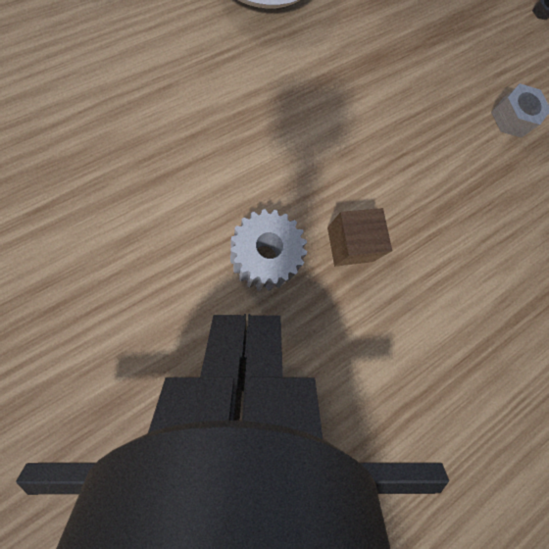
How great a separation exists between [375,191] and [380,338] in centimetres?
8.4

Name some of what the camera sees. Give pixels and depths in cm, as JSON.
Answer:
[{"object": "block", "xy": [359, 236], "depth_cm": 15.9}, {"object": "nut", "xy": [514, 116], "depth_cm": 20.2}, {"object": "gear", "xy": [273, 238], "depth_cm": 16.1}]

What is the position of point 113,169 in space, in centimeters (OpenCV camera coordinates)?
(-8.5, -5.5, 17.3)

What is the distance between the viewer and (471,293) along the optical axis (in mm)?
186

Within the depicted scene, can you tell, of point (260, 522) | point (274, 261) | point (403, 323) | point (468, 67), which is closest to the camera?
point (260, 522)

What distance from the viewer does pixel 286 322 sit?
6.65 inches

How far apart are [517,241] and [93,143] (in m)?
0.248

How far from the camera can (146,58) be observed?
18.9 cm

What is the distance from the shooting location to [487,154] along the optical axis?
0.682 feet

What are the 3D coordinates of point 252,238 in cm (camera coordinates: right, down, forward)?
(-1.0, -1.7, 15.2)

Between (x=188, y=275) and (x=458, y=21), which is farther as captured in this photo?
(x=458, y=21)

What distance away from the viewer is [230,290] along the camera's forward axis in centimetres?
16.8

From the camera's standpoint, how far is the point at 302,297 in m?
0.173

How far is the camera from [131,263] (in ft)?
0.539

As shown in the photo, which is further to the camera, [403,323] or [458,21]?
[458,21]

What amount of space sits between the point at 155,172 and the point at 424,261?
15.7cm

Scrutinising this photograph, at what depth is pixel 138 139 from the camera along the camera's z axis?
17.8 centimetres

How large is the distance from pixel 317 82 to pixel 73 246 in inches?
6.58
